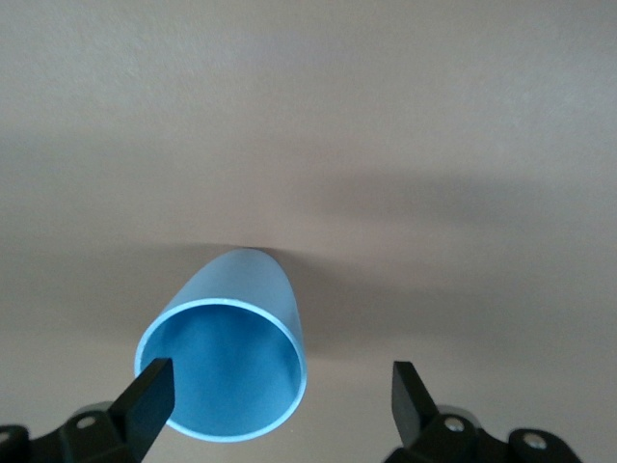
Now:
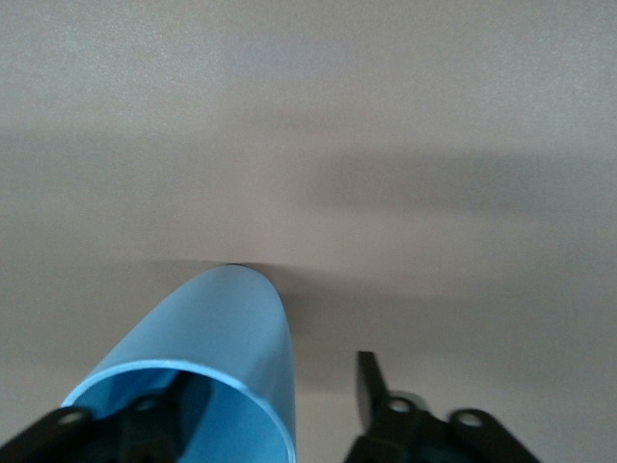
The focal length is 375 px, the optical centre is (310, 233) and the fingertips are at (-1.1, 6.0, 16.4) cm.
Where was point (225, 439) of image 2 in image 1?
[243, 379]
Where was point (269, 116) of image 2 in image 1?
[284, 132]
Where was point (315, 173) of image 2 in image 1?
[319, 179]
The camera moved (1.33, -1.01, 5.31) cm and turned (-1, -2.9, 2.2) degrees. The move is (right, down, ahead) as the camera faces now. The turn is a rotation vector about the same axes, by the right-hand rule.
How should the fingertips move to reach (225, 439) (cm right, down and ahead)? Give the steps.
In image 1: (243, 379)
Lens distortion: small
Without the rotation = (243, 379) rotated by (1, 2.9, -2.2) degrees = (268, 373)
Shift in y = 373 - 439 = -66 px
Pixels from centre = 373 - 233 = 140 px
Depth = (focal length * move down - pixels from centre * move ahead) / shift = (375 * (-1.01) - 140 * 5.31) / (-66) = (-378.75 - 743.4) / (-66) = -1122.15 / (-66) = 17.0 cm
Right of the camera ≈ -3.9 cm
Down from the camera ≈ 9.5 cm
Offset = (right, down, depth) - fingertips = (-3.9, 9.5, 17.0) - (-1.1, 6.0, 16.4) = (-2.8, 3.5, 0.6) cm
Is that point where the fingertips would close? no
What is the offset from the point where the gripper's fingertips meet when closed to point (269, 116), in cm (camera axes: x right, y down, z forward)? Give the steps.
In image 1: (284, 132)
Lens distortion: small
Without the rotation = (284, 132) rotated by (1, 2.9, -2.2) degrees = (299, 126)
Shift in x = 299 - 269 = 30 px
Pixels from centre = 299 - 310 = -11 px
Depth = (focal length * move right - pixels from centre * move ahead) / shift = (375 * 1.33 - (-11) * 5.31) / 30 = (498.75 - (-58.41)) / 30 = 557.16 / 30 = 18.6 cm
Right of the camera = (x - centre x) * depth / focal length = (269 - 310) * 18.6 / 375 = -2.0 cm
Down from the camera = (y - centre y) * depth / focal length = (116 - 233) * 18.6 / 375 = -5.8 cm
Offset = (right, down, depth) - fingertips = (-2.0, -5.8, 18.6) - (-1.1, 6.0, 16.4) = (-0.9, -11.8, 2.2) cm
Is that point where the fingertips would close? no
